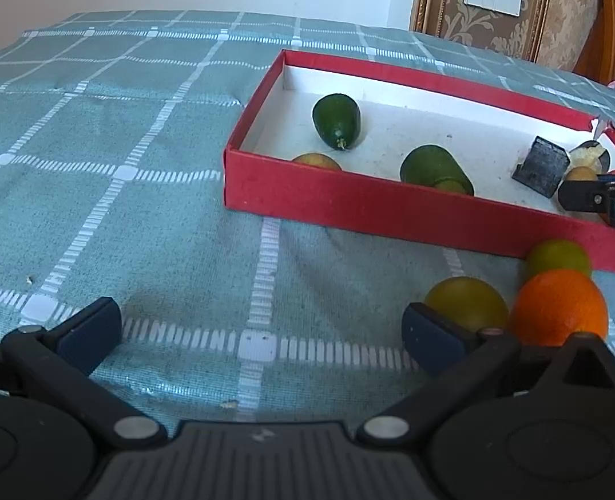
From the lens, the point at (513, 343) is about 9 cm away.
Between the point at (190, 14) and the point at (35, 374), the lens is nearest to the point at (35, 374).
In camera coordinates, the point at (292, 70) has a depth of 33 cm.
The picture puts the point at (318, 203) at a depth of 20 cm.
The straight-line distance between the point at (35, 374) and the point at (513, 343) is 11 cm.
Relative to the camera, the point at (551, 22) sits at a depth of 93 cm.
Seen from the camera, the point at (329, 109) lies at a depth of 26 cm.
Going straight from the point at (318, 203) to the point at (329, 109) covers 9 cm.
